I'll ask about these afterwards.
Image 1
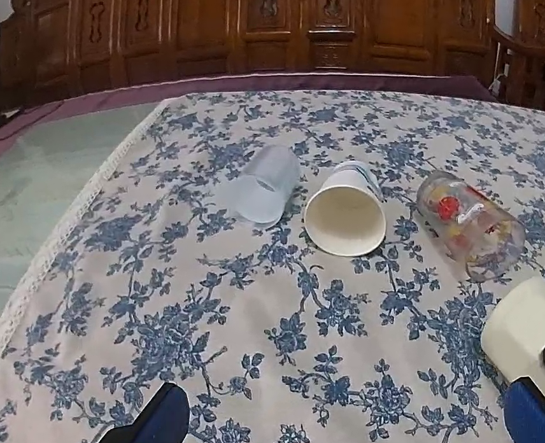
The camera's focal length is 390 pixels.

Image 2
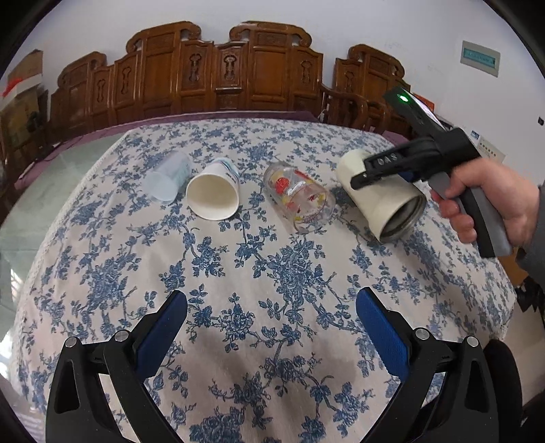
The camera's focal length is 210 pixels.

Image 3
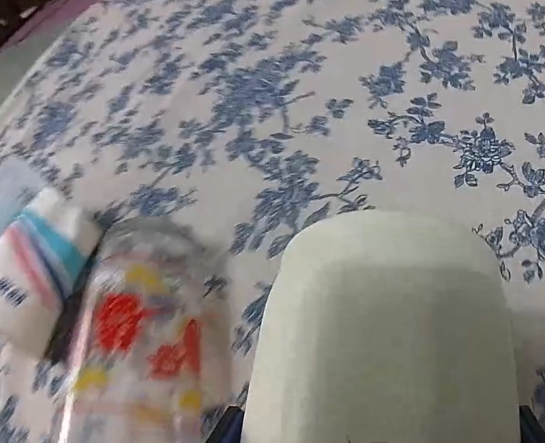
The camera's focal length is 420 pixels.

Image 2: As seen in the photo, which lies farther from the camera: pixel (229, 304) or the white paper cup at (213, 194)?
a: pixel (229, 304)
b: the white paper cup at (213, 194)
b
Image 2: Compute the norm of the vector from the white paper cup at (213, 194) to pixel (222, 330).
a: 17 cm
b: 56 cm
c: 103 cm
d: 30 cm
a
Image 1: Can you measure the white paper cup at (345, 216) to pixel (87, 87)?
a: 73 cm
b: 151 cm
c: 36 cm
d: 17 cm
b
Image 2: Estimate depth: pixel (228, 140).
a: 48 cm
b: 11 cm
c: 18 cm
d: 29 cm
a
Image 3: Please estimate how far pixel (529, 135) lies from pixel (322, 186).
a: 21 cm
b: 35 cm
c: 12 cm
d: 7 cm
c
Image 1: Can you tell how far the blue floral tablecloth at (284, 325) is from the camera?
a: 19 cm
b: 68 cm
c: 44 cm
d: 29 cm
d
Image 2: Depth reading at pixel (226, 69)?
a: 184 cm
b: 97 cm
b
